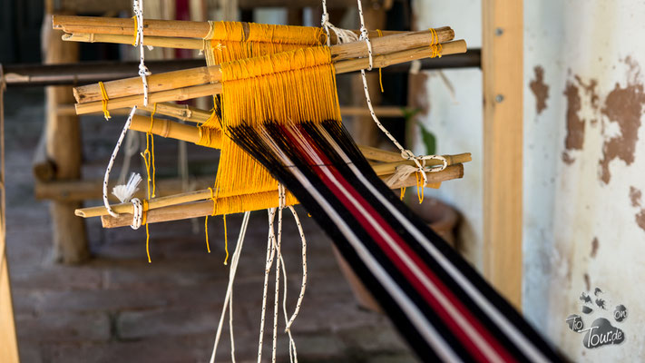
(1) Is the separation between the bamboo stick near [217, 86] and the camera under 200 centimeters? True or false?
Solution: True.
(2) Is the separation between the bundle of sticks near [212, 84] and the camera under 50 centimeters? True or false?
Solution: False.
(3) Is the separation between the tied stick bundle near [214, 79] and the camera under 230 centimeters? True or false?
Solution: True.
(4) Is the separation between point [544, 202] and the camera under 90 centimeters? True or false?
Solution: False.
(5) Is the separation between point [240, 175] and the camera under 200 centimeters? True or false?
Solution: True.
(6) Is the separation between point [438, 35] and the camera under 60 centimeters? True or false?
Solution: False.
